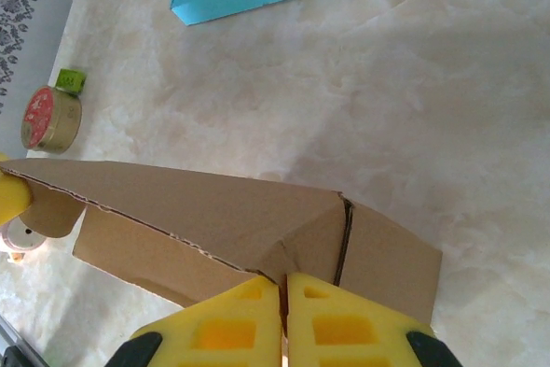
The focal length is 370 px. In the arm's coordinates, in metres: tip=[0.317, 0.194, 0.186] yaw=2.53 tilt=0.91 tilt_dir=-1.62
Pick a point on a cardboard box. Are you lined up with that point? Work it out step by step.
Cardboard box: pixel (182, 234)
Where the gripper would land, going straight down: (376, 282)
Offset right in the picture: about -0.020 m
Offset up in the picture: about 0.014 m
Picture right, in the arm's axes = (cos(yaw), sin(yaw)) = (cos(2.53), sin(2.53)) = (-0.819, 0.574)
Picture up, in the arm's axes = (-sin(yaw), cos(yaw)) = (-0.574, -0.819)
Move = offset right * picture right + offset up * picture up = -0.020 * (-0.819, 0.574) + 0.014 * (-0.574, -0.819) = (0.008, -0.023) m
Target = tip + move = (0.317, 0.194) + (0.008, -0.023) = (0.325, 0.171) m
Length of the move = sqrt(0.008^2 + (-0.023)^2) = 0.024 m
Lined up (within 0.02 m)? 0.024 >= 0.02, so no
